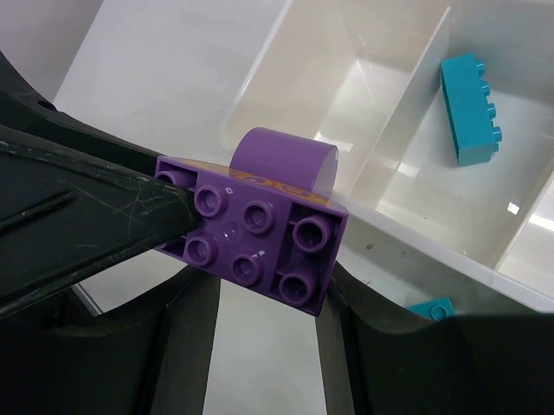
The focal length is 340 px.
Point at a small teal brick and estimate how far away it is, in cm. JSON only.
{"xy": [476, 136], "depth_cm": 20.0}
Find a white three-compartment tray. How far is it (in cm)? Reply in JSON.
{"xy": [344, 75], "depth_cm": 28.8}
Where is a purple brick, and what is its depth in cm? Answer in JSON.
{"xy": [268, 235], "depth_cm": 9.6}
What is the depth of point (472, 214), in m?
0.224
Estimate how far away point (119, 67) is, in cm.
45.7
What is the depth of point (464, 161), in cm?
22.2
